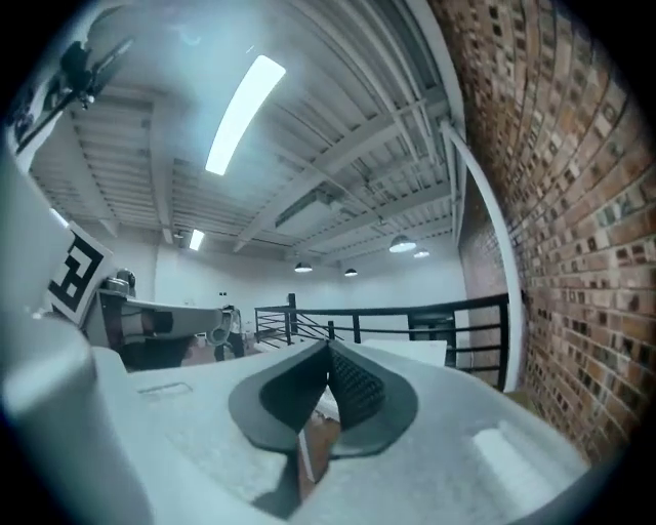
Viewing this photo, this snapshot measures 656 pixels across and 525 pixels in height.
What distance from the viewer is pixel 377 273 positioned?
643.8 cm

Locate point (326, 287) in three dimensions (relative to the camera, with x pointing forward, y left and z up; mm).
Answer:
(6556, 128, -1065)

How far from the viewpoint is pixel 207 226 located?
3278mm

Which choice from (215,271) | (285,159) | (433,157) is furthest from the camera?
(215,271)

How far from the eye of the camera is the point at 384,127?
4.175ft

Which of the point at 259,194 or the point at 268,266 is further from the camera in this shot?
the point at 268,266

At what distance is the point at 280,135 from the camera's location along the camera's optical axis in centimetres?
153.4

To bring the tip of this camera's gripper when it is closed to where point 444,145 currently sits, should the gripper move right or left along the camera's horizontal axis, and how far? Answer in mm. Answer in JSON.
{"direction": "right", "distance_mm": 1603}

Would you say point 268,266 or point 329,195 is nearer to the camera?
point 329,195

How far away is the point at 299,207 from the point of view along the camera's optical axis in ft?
9.209

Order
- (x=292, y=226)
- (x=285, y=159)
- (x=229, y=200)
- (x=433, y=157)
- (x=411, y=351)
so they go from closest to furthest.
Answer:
1. (x=411, y=351)
2. (x=433, y=157)
3. (x=285, y=159)
4. (x=229, y=200)
5. (x=292, y=226)

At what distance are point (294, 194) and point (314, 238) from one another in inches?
99.31

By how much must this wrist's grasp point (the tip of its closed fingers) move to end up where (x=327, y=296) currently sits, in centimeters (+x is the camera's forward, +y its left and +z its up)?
(637.7, 7.6, -139.9)

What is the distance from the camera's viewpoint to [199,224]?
3.094 m

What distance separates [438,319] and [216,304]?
8.060m

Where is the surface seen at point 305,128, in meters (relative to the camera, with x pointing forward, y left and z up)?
(1.495, 0.280, 1.602)

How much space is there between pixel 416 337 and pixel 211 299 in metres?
7.747

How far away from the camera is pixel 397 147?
71.00 inches

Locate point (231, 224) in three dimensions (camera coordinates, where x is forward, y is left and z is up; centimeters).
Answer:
(341.1, 244.3, 96.4)

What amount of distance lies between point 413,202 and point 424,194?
11.36 inches

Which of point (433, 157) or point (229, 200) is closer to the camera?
point (433, 157)

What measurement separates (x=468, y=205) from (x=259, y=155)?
10.536 ft

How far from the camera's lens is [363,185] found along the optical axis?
2300 mm

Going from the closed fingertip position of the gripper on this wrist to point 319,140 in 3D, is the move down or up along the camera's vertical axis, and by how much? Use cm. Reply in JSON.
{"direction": "up", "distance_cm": 162.7}

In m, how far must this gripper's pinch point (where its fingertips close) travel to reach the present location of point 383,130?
1.948

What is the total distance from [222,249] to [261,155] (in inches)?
141.90

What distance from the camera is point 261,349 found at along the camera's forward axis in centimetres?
306.4
